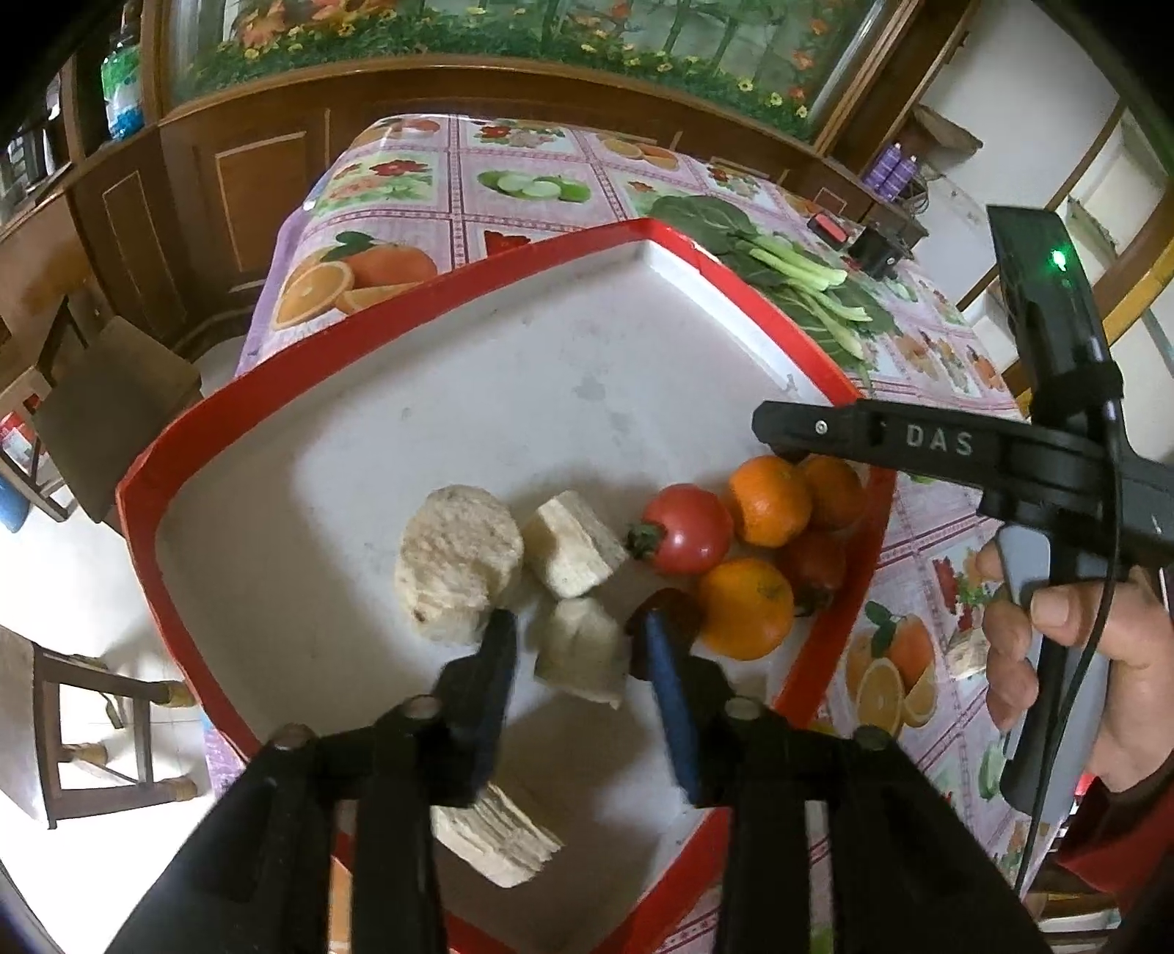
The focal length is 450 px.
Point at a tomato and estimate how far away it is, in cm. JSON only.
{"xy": [685, 528], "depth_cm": 14.0}
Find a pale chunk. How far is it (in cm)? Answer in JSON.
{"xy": [580, 651], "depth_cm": 10.9}
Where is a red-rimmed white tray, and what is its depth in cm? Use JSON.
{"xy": [411, 346], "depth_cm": 16.2}
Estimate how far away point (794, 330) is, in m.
0.220
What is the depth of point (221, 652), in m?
0.093
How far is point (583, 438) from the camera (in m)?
0.175
